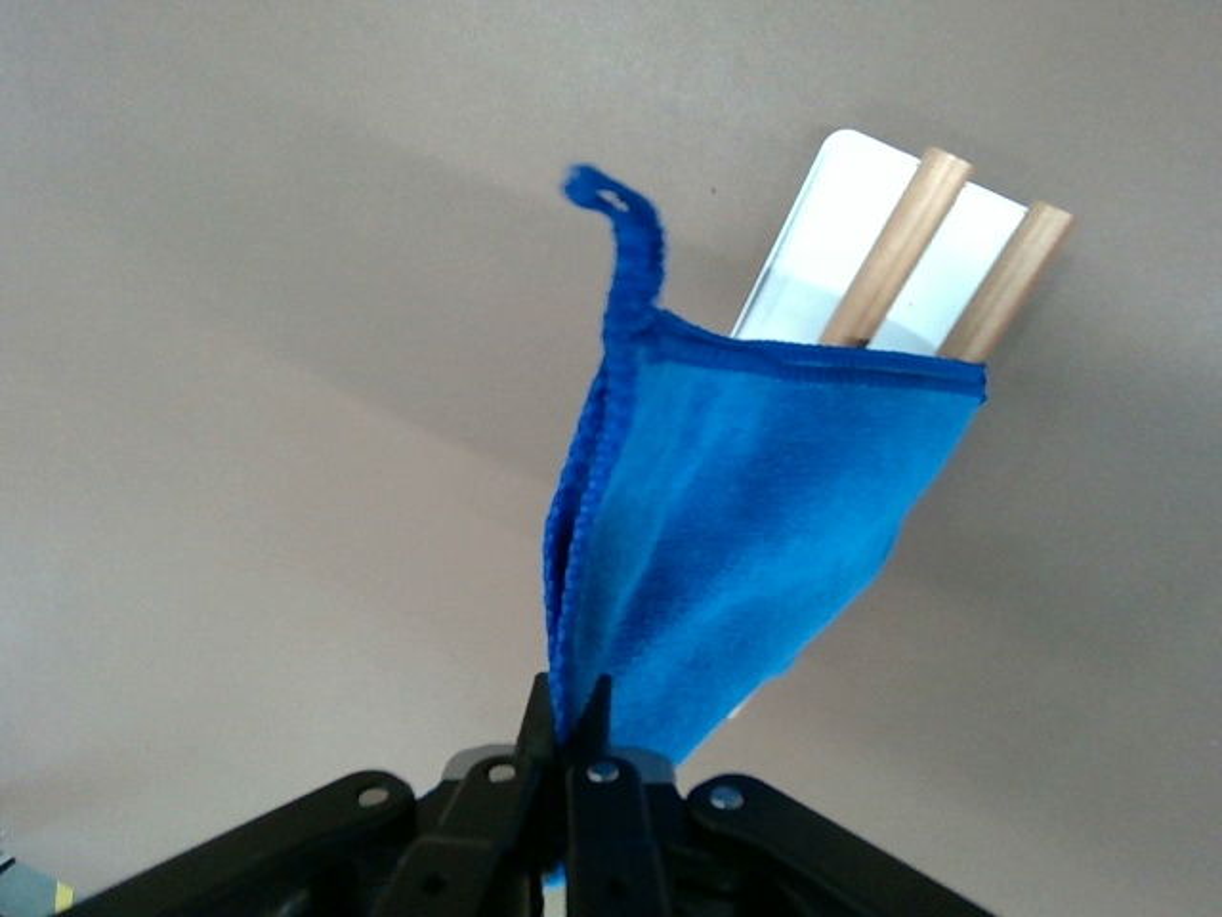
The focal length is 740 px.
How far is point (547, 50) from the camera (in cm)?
35.5
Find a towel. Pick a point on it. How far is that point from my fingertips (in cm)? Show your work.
Where the fingertips would meet: pixel (570, 746), depth ≈ 16.4 cm
Towel: pixel (745, 478), depth ≈ 17.7 cm
Ahead = object depth − fingertip depth = 17.7 − 16.4 = 1.3 cm
Right of the fingertips ≈ 4.1 cm
Down from the fingertips ≈ -5.9 cm
Straight-line distance = √(ahead² + right² + down²) = √(1.3² + 4.1² + (-5.9)²) = 7.3 cm
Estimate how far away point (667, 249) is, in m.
0.37
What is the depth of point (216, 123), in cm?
40.7
